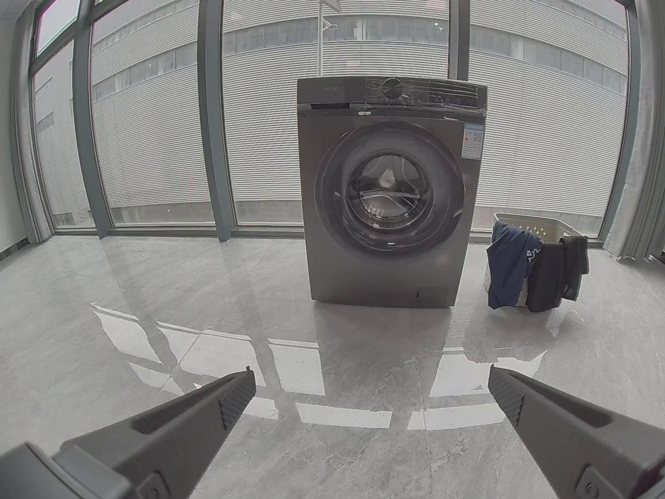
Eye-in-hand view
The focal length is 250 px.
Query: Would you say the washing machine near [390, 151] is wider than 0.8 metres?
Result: no
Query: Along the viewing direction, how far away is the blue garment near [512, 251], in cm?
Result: 84.9 centimetres
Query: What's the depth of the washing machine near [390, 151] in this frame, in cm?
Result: 74.0 centimetres
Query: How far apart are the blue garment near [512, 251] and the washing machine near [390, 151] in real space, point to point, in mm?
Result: 573 millimetres
